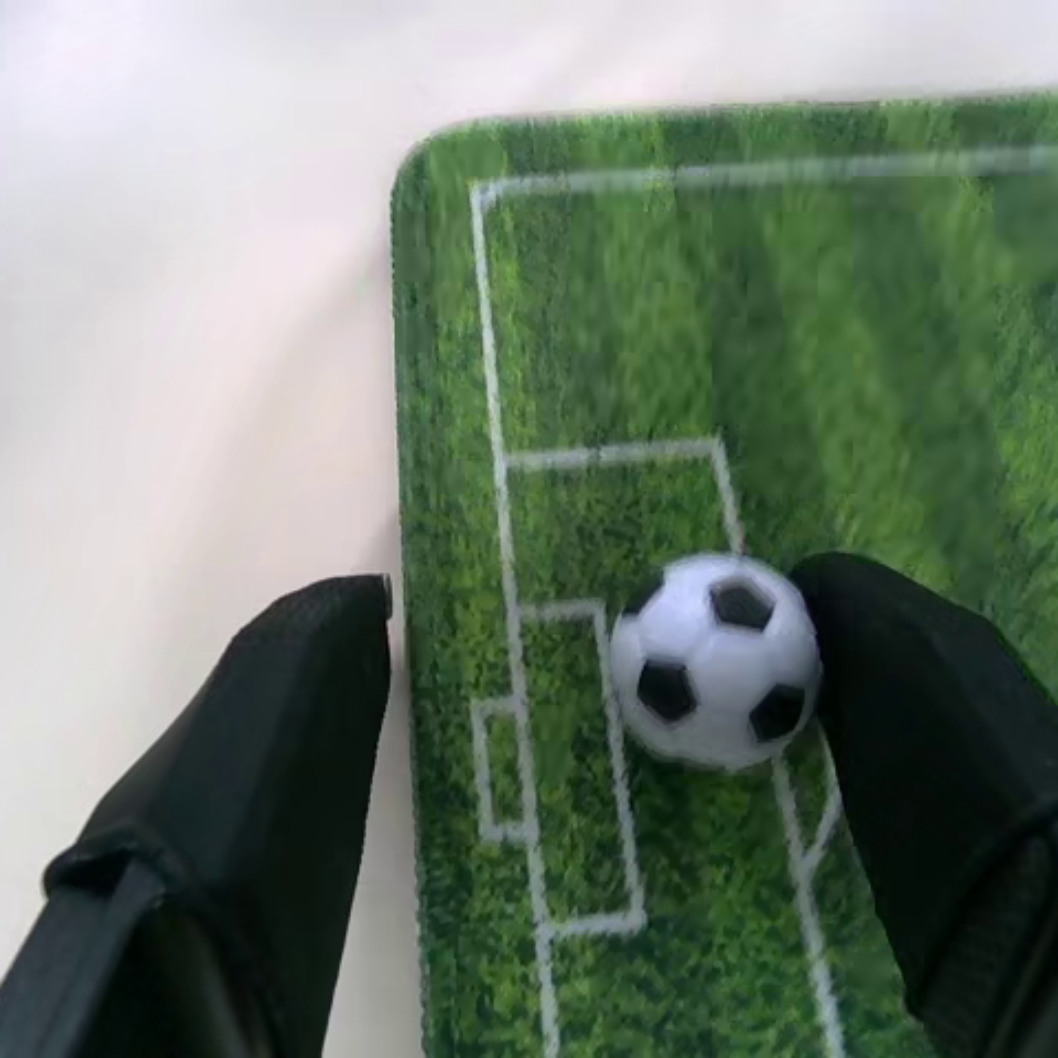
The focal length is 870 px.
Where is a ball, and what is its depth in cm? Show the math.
Location: (715, 660)
Edges: (716, 556), (716, 768)
Span in pixels = 768 - 556 = 212 px
Real span ≈ 2.2 cm
Depth = focal length · real span / span in pixels = 870 · 2.2 / 212 = 9.0 cm
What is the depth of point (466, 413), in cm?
11.6
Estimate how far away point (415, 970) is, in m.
0.093
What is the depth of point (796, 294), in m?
0.127
